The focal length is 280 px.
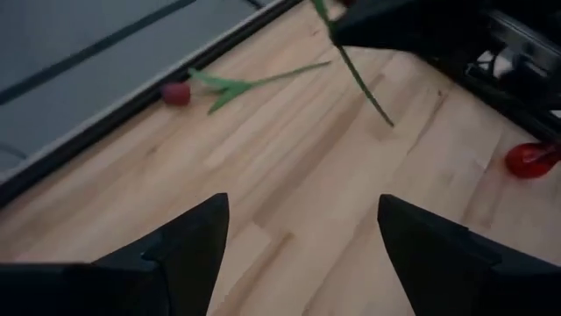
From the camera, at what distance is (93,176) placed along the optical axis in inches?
15.88

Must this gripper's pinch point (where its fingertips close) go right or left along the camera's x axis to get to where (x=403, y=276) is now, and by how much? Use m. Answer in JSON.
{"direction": "right", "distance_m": 0.029}

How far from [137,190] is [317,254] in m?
0.278

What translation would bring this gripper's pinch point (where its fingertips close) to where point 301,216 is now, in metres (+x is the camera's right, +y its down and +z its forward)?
(0.020, 0.066, 0.327)

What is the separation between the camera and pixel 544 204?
53.8 centimetres

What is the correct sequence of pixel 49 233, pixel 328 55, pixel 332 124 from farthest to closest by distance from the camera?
1. pixel 328 55
2. pixel 332 124
3. pixel 49 233

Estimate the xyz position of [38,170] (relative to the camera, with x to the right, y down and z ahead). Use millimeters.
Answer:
(-333, 14, 382)

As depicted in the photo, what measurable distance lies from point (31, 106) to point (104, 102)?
30.5 centimetres

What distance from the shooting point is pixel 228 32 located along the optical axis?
55.7 centimetres

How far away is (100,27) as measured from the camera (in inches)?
61.32

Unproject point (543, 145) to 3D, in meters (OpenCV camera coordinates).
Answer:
(0.484, -0.029, 0.519)

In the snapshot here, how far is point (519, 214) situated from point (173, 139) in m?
0.626

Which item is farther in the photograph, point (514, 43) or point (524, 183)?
point (524, 183)

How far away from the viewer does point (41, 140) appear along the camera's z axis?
48.43 inches

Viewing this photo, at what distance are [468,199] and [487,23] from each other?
0.440m

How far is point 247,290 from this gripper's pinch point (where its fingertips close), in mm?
314

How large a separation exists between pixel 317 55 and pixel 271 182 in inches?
12.07

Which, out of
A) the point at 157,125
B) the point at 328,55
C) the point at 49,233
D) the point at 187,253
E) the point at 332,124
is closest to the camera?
the point at 187,253

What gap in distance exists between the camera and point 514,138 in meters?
0.599

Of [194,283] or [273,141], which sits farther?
[273,141]

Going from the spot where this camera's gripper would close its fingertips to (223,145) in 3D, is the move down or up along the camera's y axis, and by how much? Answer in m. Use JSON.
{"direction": "up", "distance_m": 0.044}

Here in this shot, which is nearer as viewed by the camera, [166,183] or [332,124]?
[166,183]

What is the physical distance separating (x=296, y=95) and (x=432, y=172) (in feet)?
0.950

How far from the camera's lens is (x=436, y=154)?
21.23 inches

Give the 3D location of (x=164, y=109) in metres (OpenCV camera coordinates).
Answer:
(-0.197, -0.086, 0.472)

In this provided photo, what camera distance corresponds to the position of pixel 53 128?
126.3 centimetres

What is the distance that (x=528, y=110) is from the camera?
60.5 cm
